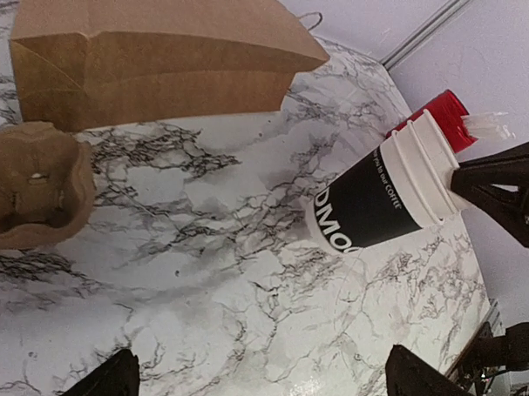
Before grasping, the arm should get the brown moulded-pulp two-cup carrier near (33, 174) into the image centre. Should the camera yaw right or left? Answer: left
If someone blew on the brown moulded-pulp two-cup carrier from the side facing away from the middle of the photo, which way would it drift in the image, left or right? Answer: right
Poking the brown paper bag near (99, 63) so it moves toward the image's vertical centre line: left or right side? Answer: left
